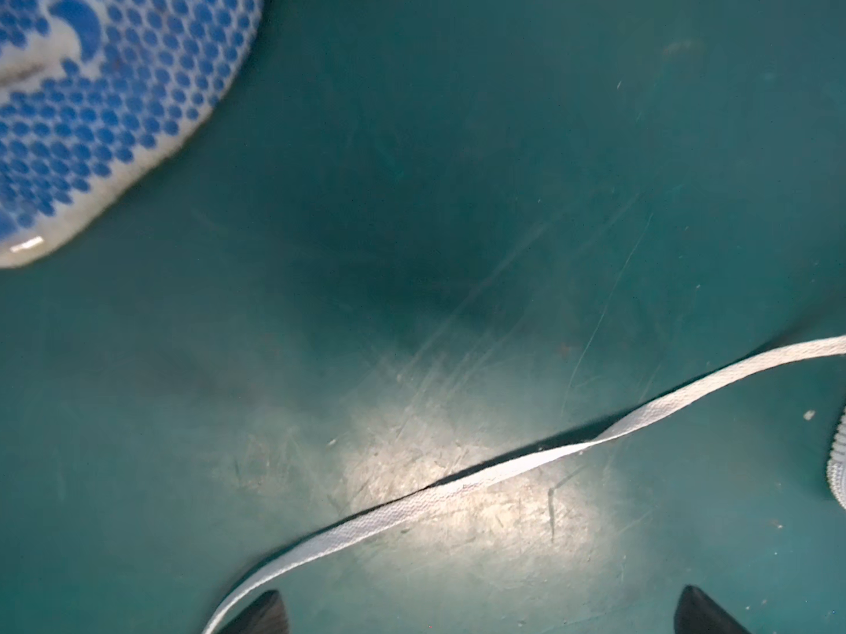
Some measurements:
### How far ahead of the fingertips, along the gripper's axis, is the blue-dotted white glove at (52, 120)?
5.9 cm

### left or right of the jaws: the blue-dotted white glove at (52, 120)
left

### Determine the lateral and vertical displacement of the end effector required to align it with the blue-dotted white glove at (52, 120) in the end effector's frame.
11.1 cm left, then 9.8 cm up

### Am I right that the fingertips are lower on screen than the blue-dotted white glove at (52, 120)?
yes

